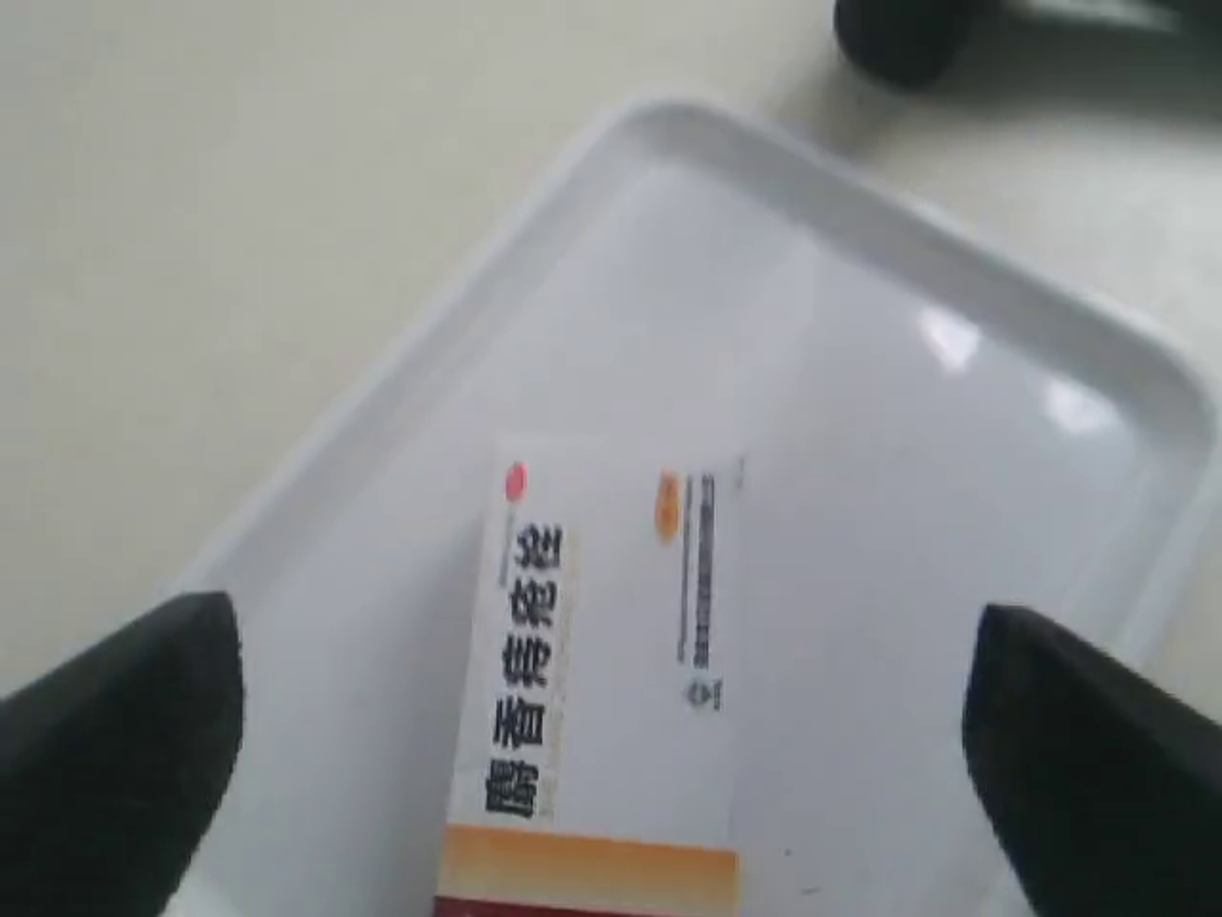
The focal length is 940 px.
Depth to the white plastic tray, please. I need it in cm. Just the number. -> 25.5
